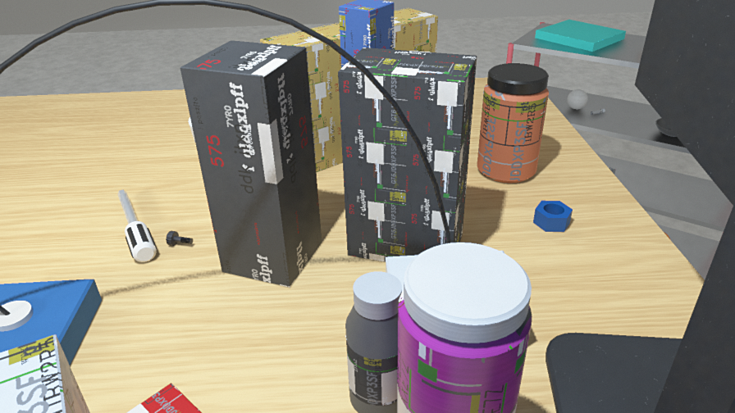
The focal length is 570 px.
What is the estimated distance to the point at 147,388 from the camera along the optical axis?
0.41 metres

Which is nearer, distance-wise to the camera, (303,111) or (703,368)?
(703,368)

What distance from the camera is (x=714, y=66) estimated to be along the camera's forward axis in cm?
34.9

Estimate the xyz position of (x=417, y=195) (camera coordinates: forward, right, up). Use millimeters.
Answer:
(478, 43, 9)

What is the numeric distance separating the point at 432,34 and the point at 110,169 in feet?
1.41

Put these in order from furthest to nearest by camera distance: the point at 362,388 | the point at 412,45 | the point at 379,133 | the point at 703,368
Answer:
the point at 412,45
the point at 379,133
the point at 362,388
the point at 703,368

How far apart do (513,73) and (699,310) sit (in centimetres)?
35.9

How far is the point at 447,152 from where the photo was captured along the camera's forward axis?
0.45m

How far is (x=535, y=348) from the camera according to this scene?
434 millimetres

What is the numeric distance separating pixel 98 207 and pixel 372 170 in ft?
1.09

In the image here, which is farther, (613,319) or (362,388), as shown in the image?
(613,319)

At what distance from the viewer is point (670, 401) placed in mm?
333

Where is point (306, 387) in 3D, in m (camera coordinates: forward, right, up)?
(0.408, -0.044, -0.130)

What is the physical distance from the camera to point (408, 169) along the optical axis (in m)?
0.47

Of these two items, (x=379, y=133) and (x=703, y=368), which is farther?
(x=379, y=133)

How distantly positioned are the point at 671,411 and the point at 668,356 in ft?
0.30

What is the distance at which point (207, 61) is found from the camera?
42.6cm

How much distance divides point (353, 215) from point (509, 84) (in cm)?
22.0

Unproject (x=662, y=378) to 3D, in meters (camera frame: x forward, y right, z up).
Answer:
(0.395, 0.206, -0.120)

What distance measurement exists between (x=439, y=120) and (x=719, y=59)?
0.607ft

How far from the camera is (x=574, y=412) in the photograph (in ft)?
1.22

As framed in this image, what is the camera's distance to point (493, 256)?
0.942ft

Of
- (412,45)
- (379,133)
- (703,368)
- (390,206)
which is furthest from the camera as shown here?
(412,45)
